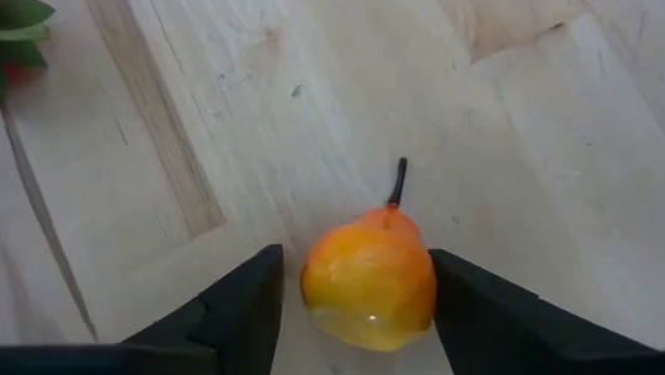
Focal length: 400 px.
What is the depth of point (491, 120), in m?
0.119
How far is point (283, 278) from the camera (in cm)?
10.6
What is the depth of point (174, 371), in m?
0.045
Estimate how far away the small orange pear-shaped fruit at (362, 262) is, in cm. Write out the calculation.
Actual span ~ 2.9 cm
Opposite edges: (299, 279), (424, 247)
Span in the image = sqrt((424 - 299)**2 + (279 - 247)**2) = 129 px
Distance from the camera = focal length * actual span / span in the image = 400 * 2.9 / 129 = 9.0 cm
